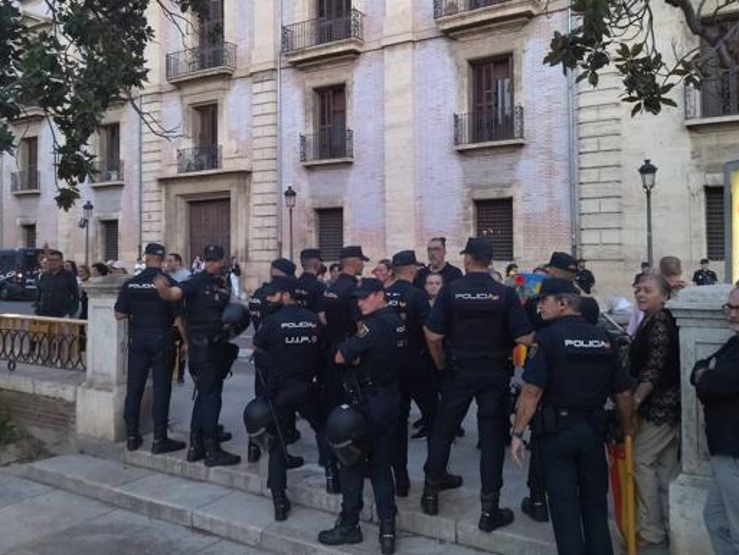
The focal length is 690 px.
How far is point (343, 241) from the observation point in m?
21.6

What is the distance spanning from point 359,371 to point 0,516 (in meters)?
3.44

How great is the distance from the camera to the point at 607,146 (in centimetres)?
1704

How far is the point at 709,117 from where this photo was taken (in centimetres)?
1600

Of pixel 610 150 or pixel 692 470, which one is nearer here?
pixel 692 470

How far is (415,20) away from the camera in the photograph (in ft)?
65.4

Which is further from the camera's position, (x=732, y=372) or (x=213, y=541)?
(x=213, y=541)

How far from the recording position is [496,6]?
18173 millimetres

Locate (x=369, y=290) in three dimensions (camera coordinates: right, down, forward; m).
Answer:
(0.00, 0.09, 4.88)

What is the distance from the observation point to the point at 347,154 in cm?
2121

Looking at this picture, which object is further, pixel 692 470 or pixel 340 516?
pixel 340 516

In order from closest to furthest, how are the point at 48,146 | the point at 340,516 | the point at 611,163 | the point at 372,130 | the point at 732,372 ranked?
the point at 732,372 < the point at 340,516 < the point at 611,163 < the point at 372,130 < the point at 48,146

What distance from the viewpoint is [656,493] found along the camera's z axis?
4.31m

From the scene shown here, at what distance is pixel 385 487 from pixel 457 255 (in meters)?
15.1

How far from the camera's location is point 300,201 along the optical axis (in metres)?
22.1

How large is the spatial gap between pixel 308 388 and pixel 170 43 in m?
22.6

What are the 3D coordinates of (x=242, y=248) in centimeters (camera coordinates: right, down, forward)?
(-434, -99, 2358)

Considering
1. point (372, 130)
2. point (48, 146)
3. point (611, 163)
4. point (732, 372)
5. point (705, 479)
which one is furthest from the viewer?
point (48, 146)

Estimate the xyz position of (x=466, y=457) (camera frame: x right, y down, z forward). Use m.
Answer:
(0.86, 1.61, 6.18)

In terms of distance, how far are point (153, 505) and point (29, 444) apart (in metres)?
2.59

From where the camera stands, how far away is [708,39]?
465cm

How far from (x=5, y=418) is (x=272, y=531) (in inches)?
169

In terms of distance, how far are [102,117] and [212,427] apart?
4.02 metres
